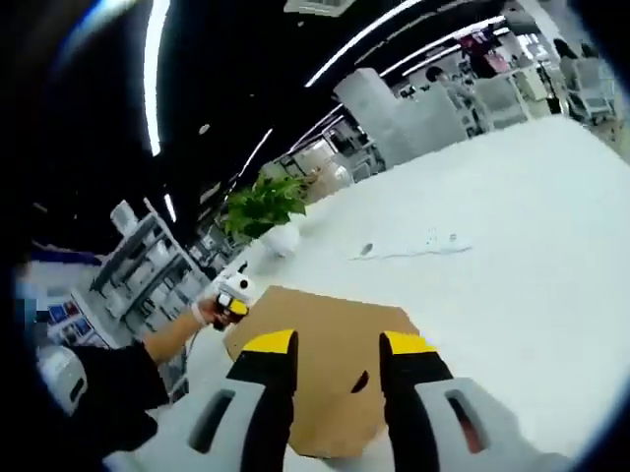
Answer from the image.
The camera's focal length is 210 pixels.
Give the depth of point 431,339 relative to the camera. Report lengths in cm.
14.1 centimeters.
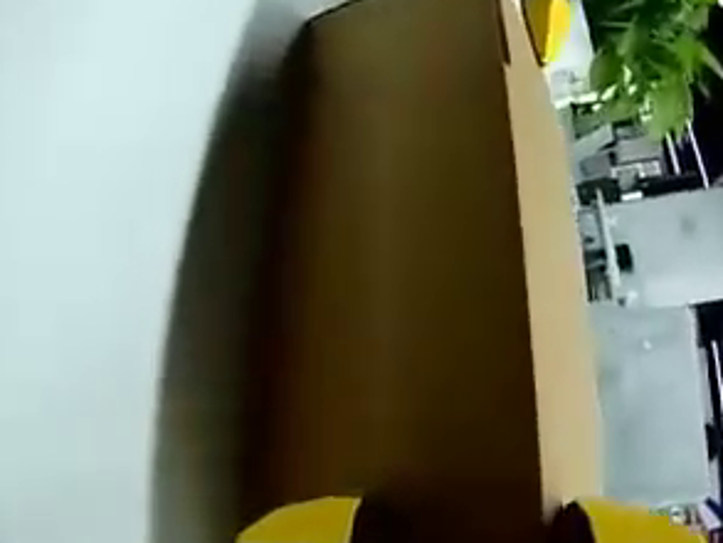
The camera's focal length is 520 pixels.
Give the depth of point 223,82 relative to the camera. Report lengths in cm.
18.5 centimeters.
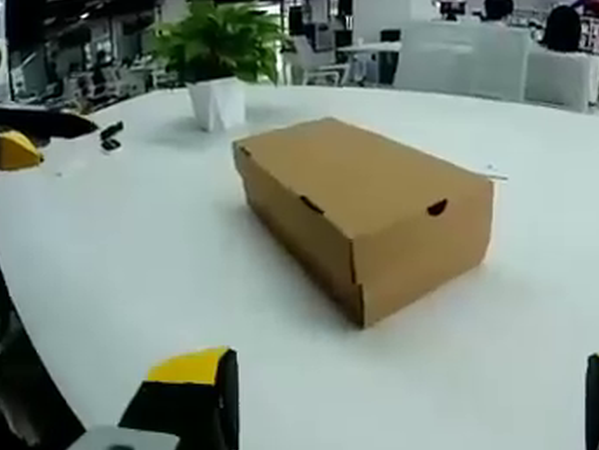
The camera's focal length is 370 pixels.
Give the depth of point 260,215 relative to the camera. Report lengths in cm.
47.1 centimeters.
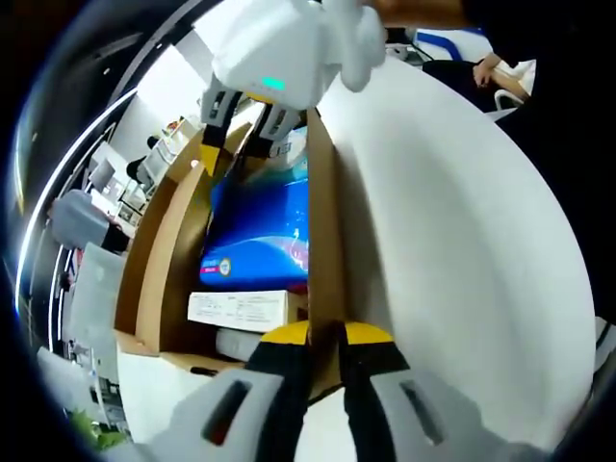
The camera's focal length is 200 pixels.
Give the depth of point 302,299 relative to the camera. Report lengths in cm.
13.3 centimeters.
